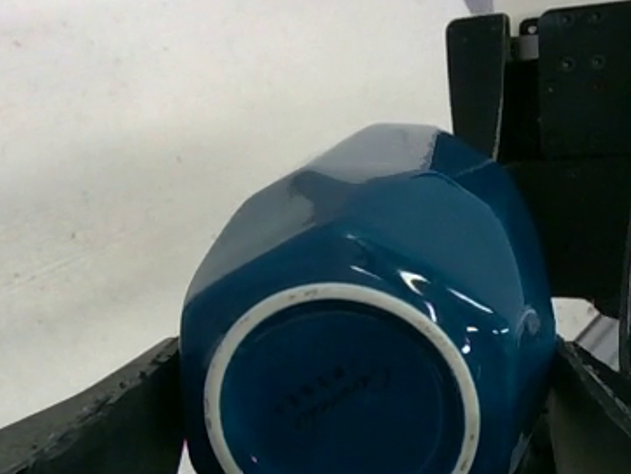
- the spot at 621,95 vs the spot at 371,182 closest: spot at 371,182
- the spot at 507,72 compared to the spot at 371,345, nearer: spot at 371,345
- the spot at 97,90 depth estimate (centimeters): 50.6
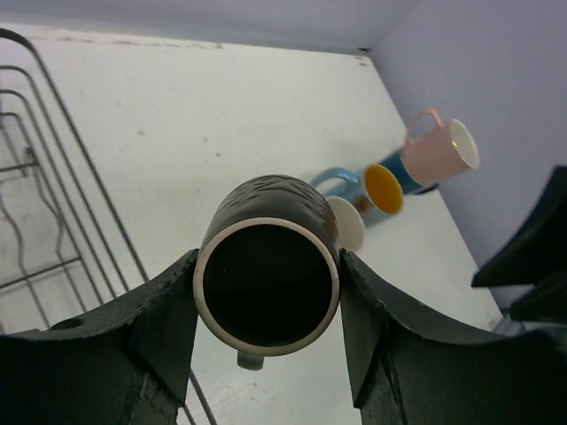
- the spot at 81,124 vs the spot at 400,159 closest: spot at 81,124
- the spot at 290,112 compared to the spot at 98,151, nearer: spot at 98,151
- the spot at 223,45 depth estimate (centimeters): 59.5
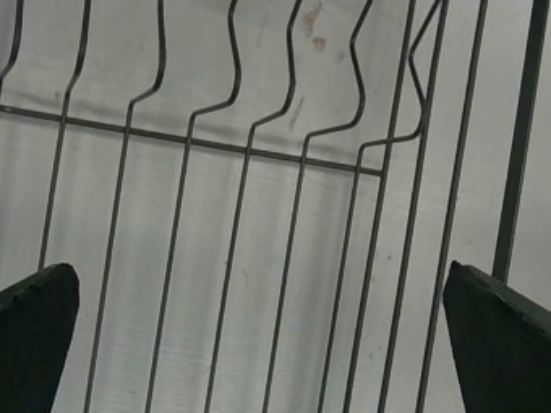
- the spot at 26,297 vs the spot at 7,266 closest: spot at 26,297
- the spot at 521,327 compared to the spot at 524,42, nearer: spot at 521,327
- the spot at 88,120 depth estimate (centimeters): 32.5
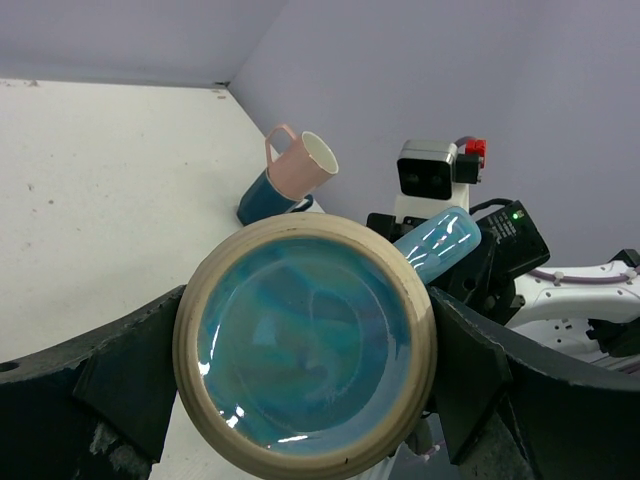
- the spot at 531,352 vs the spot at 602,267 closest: spot at 531,352
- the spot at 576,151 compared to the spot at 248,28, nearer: spot at 576,151
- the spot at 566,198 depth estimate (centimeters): 75.0
